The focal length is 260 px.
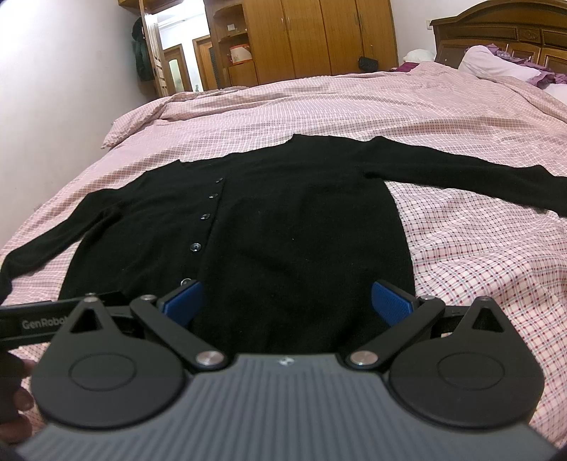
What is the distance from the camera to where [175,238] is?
272 millimetres

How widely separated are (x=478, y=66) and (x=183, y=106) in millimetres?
1570

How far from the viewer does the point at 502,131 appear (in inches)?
16.37

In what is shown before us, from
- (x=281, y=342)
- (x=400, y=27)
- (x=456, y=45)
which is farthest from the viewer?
(x=400, y=27)

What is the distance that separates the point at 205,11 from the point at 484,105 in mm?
3510

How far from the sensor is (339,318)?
16.6 cm

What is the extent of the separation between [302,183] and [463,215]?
0.20 m

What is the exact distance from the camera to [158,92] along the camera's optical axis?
2562 mm

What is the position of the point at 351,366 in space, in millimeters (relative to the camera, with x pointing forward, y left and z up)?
(55, -15, -34)

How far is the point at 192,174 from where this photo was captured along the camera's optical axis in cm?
43.9

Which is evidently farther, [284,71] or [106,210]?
[284,71]

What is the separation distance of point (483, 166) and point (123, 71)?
3.46m

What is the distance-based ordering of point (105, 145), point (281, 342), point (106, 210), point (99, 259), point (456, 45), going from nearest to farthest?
point (281, 342), point (99, 259), point (106, 210), point (105, 145), point (456, 45)

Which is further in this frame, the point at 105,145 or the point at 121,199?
the point at 105,145

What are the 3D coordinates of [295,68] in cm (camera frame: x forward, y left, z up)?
(260.7, -8.0, 174.8)

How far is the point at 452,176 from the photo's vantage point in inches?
11.12

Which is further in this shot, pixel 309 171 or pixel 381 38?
pixel 381 38

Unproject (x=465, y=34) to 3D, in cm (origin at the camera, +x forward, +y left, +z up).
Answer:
(112.5, -121.3, 128.8)

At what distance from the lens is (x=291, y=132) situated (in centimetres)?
54.2

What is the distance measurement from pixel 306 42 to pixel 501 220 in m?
2.99

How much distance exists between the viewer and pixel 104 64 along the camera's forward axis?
191.8 centimetres

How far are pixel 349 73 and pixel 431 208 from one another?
9.782 ft

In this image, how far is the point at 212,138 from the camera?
58.4 centimetres
